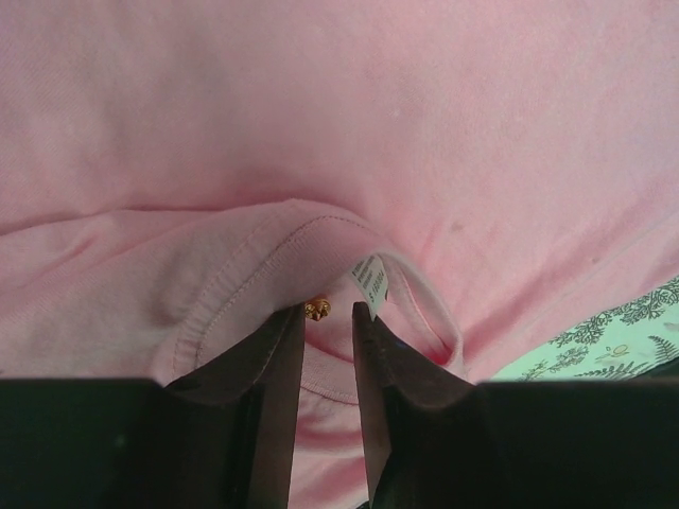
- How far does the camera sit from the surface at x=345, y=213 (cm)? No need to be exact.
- roughly 12 cm
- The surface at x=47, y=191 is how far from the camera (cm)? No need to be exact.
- roughly 12 cm
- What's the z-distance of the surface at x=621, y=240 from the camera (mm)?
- roughly 165 mm
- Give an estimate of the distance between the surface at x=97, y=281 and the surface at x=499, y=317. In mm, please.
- roughly 159 mm
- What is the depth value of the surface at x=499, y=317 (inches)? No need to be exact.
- roughly 7 in
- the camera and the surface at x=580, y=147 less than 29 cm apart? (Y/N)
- Y
